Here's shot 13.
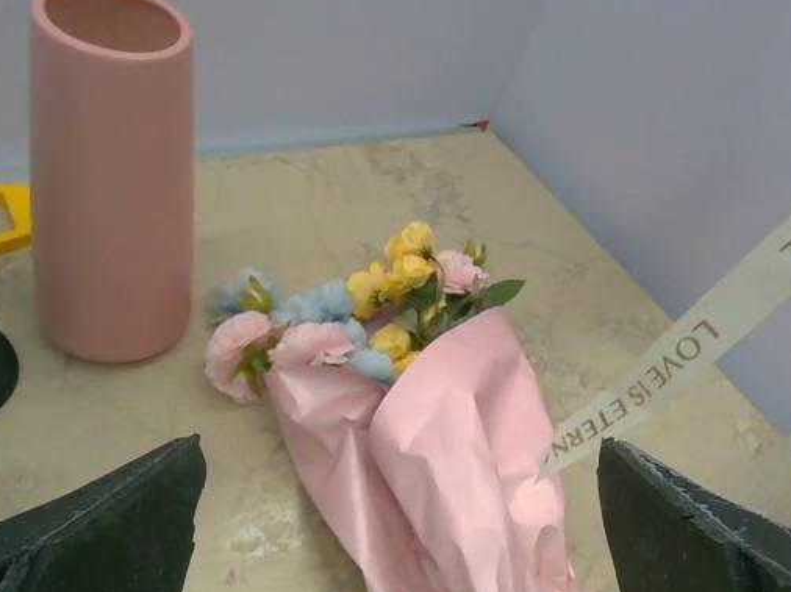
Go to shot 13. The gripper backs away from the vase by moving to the right.
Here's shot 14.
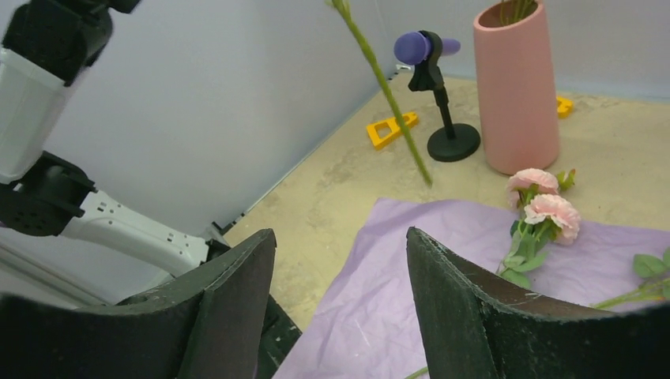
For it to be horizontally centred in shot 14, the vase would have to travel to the left.
